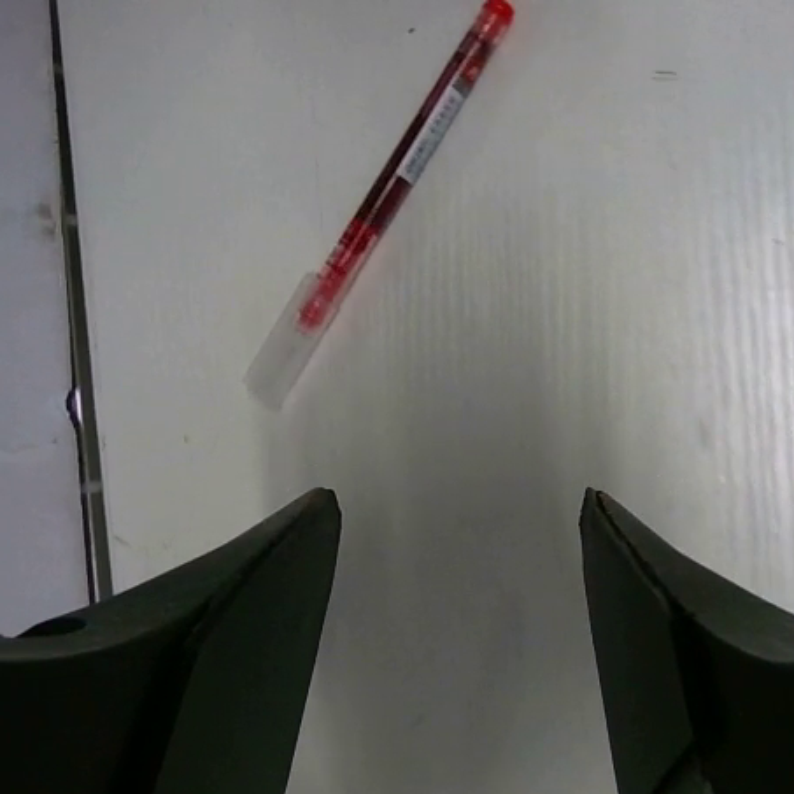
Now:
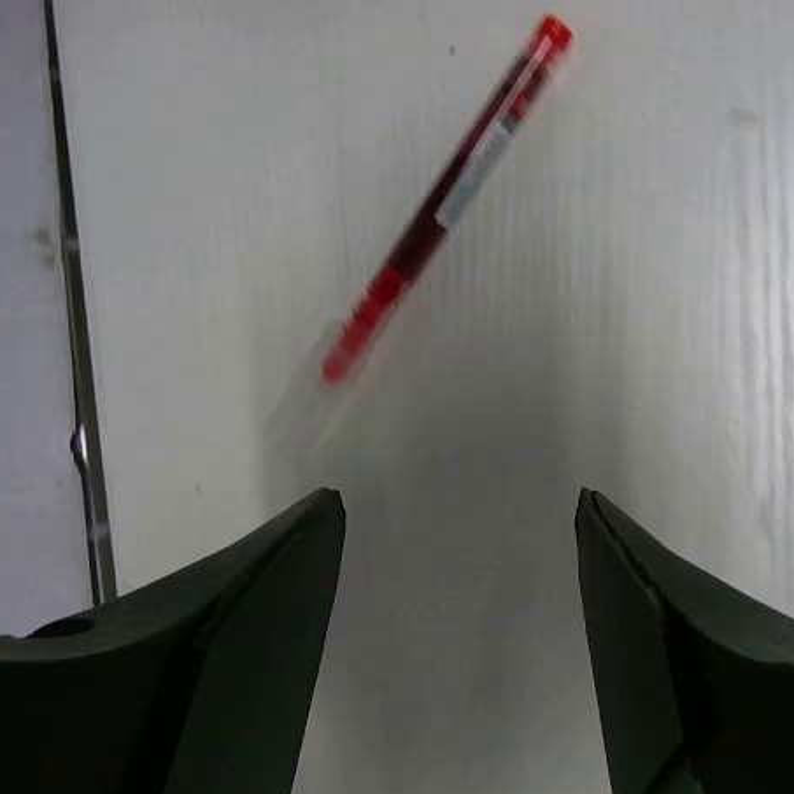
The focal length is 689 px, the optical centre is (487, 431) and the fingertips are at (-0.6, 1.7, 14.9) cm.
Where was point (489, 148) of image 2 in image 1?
[445, 109]
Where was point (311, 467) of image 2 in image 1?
[292, 409]
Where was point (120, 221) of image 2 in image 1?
[115, 195]
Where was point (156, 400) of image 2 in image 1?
[148, 359]
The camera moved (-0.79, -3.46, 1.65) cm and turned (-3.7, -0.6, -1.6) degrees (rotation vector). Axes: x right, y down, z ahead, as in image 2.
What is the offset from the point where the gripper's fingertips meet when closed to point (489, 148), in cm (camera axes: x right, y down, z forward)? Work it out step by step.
Match in image 1: (445, 109)
Lens distortion: small
Without the rotation = (445, 109) rotated by (3.7, 0.6, 1.6) degrees = (461, 52)
Parallax in y = 52 - 148 = -96 px
Pixels from centre = 52 - 431 = -379 px
Depth = (focal length · move down - pixels from centre · move ahead) / parallax = (689 · (-3.46) - (-379) · 1.65) / (-96) = (-2383.94 - (-625.35)) / (-96) = -1758.59 / (-96) = 18.3 cm
Right of the camera = (x - centre x) · depth / focal length = (489 - 487) · 18.3 / 689 = 0.1 cm
Down from the camera = (y - centre y) · depth / focal length = (148 - 431) · 18.3 / 689 = -7.5 cm
Offset = (right, down, depth) - fingertips = (0.1, -7.5, 18.3) - (-0.6, 1.7, 14.9) = (0.7, -9.2, 3.4) cm
Between the fingers? no
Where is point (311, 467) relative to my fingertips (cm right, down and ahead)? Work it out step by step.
Match in image 1: (292, 409)
Lens distortion: small
Without the rotation = (292, 409) rotated by (3.7, 0.6, 1.6) degrees = (300, 359)
Parallax in y = 359 - 467 = -108 px
Pixels from centre = 359 - 431 = -72 px
Depth = (focal length · move down - pixels from centre · move ahead) / parallax = (689 · (-3.46) - (-72) · 1.65) / (-108) = (-2383.94 - (-118.8)) / (-108) = -2265.14 / (-108) = 21.0 cm
Right of the camera = (x - centre x) · depth / focal length = (311 - 487) · 21.0 / 689 = -5.4 cm
Down from the camera = (y - centre y) · depth / focal length = (467 - 431) · 21.0 / 689 = 1.1 cm
Offset = (right, down, depth) - fingertips = (-5.4, 1.1, 21.0) - (-0.6, 1.7, 14.9) = (-4.8, -0.6, 6.1) cm
Between the fingers? no
